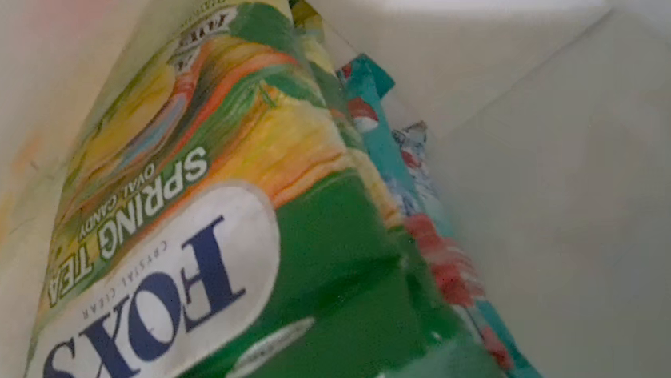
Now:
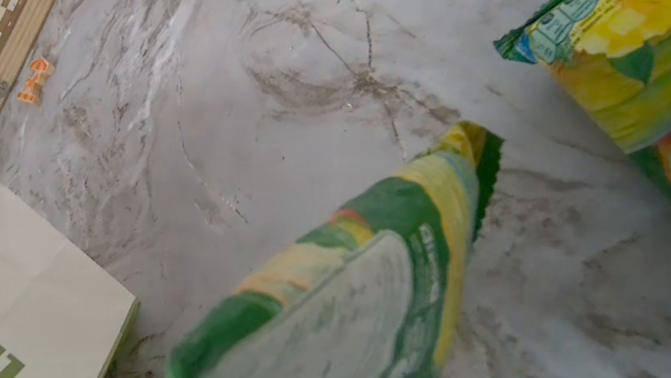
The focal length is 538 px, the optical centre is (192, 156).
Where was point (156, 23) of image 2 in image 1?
out of view
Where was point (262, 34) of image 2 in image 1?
out of view
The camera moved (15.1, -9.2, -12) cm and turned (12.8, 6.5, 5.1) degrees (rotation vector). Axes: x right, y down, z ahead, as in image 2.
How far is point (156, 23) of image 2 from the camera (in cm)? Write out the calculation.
Same point in image 1: out of view, so can't triangulate
Estimated depth ≈ 43.2 cm
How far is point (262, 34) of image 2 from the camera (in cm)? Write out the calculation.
Same point in image 1: out of view, so can't triangulate
Estimated depth ≈ 33.5 cm
